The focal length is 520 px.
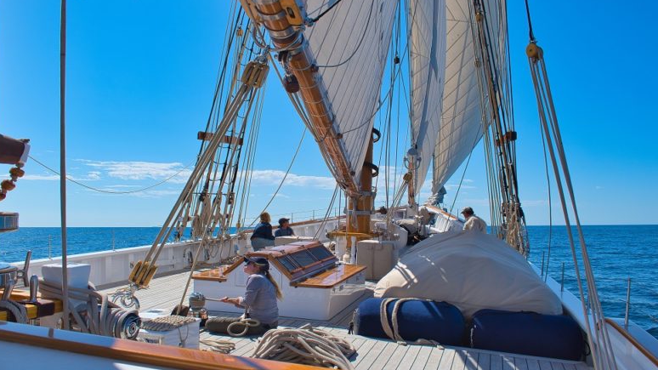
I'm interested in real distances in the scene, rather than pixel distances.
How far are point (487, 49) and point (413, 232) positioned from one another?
7.55 metres

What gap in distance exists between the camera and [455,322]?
4.54 m

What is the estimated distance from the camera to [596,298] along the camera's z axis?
87.1 inches

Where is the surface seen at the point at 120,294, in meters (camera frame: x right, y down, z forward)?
(-1.72, 0.91, 4.28)

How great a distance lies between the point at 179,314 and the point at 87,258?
3.04m

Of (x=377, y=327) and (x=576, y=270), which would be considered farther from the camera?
(x=377, y=327)

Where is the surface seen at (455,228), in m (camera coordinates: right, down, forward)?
(3.44, 1.18, 14.31)

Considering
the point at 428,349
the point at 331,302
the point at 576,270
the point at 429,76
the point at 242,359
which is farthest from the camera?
the point at 429,76

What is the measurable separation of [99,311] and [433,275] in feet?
9.99

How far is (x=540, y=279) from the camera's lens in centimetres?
507

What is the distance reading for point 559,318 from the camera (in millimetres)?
4412

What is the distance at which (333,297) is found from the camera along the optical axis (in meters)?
5.99

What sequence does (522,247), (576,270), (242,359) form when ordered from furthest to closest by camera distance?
(522,247) → (576,270) → (242,359)

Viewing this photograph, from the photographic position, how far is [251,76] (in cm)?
499

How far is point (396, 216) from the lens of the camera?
22.4 m

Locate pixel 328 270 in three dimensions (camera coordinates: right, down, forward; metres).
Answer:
(-0.01, 1.15, 6.98)

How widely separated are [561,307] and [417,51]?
11356mm

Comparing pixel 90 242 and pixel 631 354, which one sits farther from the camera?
pixel 90 242

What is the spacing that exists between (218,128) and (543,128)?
9.59ft

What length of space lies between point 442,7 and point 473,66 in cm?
361

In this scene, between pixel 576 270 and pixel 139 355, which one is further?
pixel 576 270

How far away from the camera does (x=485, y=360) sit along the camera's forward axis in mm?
4133

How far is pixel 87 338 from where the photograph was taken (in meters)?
1.68
